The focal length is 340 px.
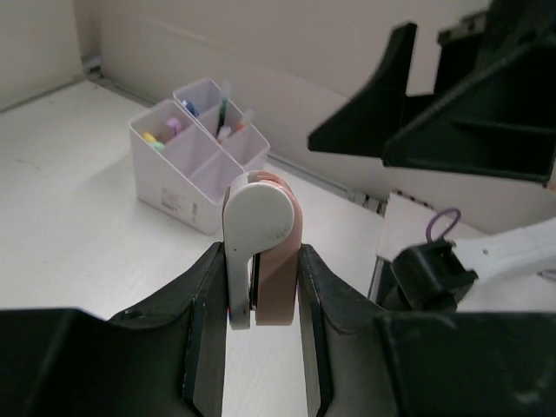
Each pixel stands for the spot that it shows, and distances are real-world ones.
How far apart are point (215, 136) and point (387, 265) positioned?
37.4cm

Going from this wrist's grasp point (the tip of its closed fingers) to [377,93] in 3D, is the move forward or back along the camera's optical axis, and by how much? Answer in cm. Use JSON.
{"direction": "forward", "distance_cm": 9.5}

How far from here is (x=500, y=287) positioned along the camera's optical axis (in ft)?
1.977

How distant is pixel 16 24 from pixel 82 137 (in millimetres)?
213

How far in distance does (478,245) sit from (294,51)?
1.530ft

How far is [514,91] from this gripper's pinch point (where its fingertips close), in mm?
136

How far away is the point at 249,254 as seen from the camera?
12.3cm

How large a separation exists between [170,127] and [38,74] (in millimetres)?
381

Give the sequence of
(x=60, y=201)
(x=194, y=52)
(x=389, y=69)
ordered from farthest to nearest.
(x=194, y=52) → (x=60, y=201) → (x=389, y=69)

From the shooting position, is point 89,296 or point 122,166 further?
point 122,166

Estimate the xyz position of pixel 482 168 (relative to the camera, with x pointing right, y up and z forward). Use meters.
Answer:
(0.097, 0.021, 0.161)

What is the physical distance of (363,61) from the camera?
60.8cm

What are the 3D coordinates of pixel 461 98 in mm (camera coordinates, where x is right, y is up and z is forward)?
(83, 52, 154)

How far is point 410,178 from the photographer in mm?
696

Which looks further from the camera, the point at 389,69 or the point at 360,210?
the point at 360,210

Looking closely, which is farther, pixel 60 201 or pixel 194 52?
pixel 194 52

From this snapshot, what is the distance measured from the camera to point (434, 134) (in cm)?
15.5

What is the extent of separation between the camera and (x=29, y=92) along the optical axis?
0.653 m

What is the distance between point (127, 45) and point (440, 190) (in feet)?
2.467

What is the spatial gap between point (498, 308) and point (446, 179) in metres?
0.256

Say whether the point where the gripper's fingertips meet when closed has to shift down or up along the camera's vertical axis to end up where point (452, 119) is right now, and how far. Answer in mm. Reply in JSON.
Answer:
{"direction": "up", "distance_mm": 59}

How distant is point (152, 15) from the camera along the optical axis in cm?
69.8

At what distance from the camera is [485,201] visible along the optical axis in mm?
674

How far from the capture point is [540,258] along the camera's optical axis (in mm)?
406

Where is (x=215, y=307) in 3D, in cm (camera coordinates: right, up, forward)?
(-1.5, -2.2, 7.9)

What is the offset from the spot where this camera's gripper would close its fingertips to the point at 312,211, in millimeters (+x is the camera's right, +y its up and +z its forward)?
(64, 20, 472)

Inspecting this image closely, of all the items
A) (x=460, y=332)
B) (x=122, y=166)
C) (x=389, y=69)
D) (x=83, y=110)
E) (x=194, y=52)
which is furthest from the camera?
(x=194, y=52)
